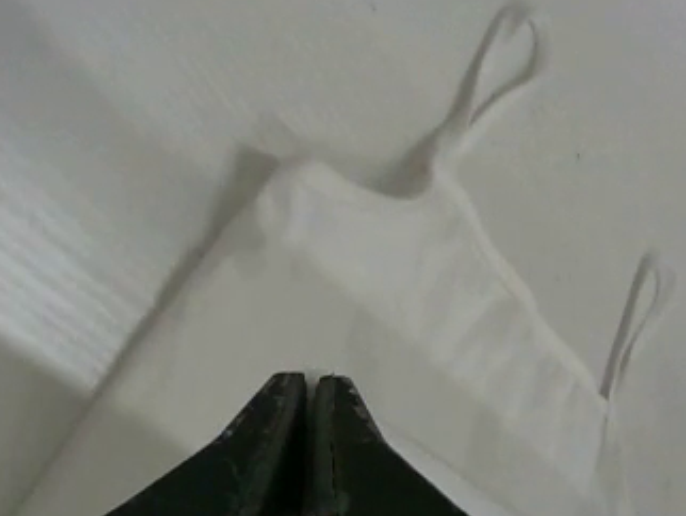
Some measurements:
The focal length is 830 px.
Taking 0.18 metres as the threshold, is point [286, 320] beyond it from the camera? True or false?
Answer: True.
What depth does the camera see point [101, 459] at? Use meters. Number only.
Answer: 0.236
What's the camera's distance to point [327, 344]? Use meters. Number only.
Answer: 0.296
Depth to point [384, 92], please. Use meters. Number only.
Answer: 0.308
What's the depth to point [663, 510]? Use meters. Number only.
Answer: 0.505
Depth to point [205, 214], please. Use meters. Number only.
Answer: 0.257
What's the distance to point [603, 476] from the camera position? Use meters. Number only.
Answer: 0.447
